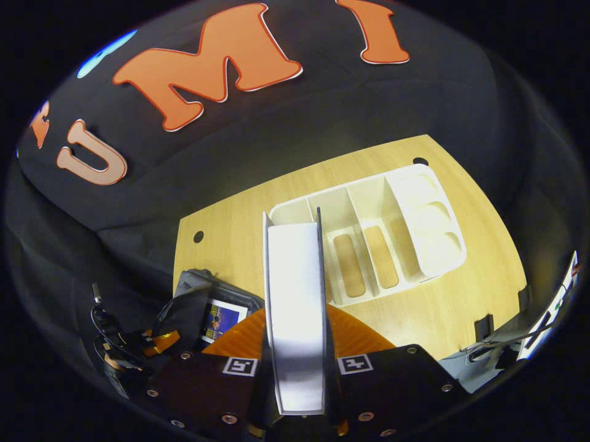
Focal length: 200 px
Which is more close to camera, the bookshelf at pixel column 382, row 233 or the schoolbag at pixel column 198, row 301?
the schoolbag
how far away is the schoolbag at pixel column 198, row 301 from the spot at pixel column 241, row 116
approximately 52.2 cm
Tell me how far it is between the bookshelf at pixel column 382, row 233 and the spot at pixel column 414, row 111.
approximately 46.5 cm
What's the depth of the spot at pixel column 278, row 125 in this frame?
approximately 47.2 cm
